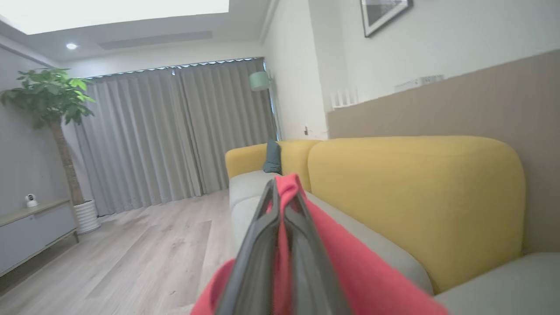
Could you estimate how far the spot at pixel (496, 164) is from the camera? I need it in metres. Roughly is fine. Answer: 0.6 m
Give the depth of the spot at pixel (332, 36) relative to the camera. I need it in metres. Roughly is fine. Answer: 1.8 m
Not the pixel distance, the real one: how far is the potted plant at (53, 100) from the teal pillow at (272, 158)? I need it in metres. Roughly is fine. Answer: 2.5 m
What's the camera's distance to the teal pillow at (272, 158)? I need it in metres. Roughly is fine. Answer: 2.4 m
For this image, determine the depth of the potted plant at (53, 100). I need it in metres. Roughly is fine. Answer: 2.2 m
